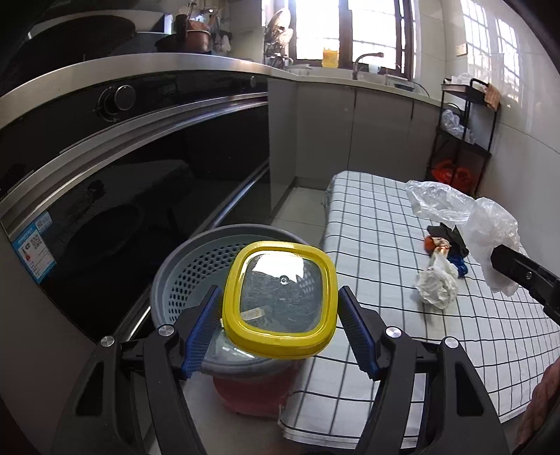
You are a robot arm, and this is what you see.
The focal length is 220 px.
distant one of the spot at x=443, y=325, the spot at x=142, y=270:
The spot at x=142, y=270.
distant one of the spot at x=219, y=118, the spot at x=107, y=280:
The spot at x=219, y=118.
distant one of the spot at x=230, y=107, the spot at x=305, y=223:
The spot at x=305, y=223.
viewer distance to the spot at x=362, y=222:
17in.
estimated 3D distance, the spot at x=305, y=223 to the spot at x=107, y=280:
40in.
